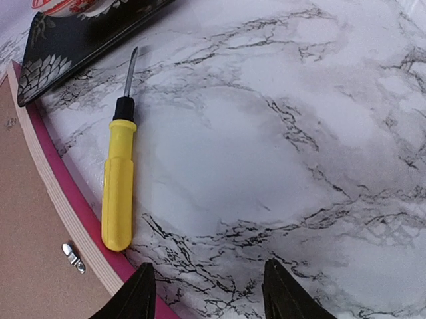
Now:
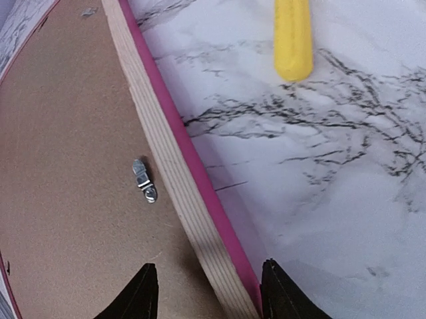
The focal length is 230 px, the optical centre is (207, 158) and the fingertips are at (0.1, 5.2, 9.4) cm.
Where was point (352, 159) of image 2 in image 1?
[169, 304]
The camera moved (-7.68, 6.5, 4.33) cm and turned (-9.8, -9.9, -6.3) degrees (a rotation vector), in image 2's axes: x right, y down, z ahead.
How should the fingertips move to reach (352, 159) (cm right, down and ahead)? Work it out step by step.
In image 1: (169, 304)
Lens distortion: too large to triangulate
Estimated depth: about 9.2 cm
Right of the camera: about 6.7 cm
Down from the camera: about 0.1 cm
Offset = (right, down, depth) - fingertips = (6.7, 0.1, 9.2) - (0.1, 5.2, 9.4) = (6.6, -5.1, -0.2) cm
Between the fingers? no
